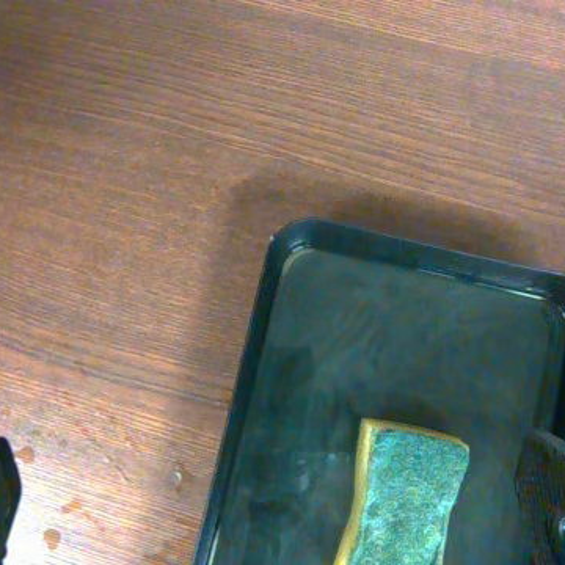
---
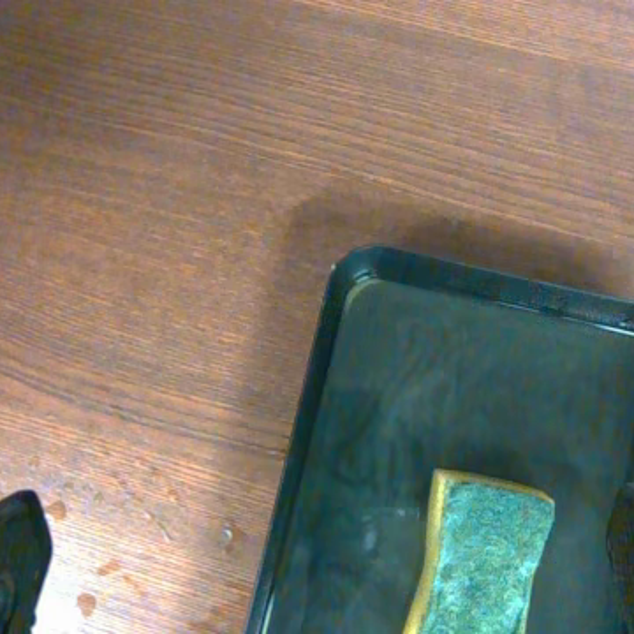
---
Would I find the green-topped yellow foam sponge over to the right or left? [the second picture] right
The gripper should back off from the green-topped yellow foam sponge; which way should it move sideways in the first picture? left
